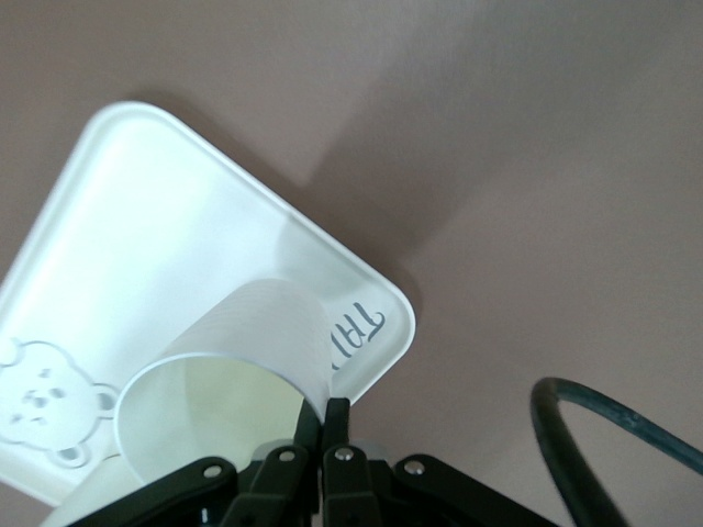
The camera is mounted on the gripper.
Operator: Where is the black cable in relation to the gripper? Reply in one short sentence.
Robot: The black cable is to the right of the gripper.
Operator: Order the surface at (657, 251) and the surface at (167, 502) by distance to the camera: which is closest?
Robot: the surface at (167, 502)
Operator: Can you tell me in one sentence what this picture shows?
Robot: A black gripper is at a white cup over a white tray with a cartoon bear drawing, on a plain brownish-grey surface with a dark cable to the right.
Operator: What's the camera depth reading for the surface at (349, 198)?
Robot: 250 millimeters
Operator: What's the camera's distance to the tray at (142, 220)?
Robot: 251 millimeters
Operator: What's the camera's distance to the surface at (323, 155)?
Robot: 242 millimeters
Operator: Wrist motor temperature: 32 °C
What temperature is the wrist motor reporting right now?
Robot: 32 °C
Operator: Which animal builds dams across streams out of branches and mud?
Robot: The beaver
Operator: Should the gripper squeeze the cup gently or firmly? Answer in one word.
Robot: Gently
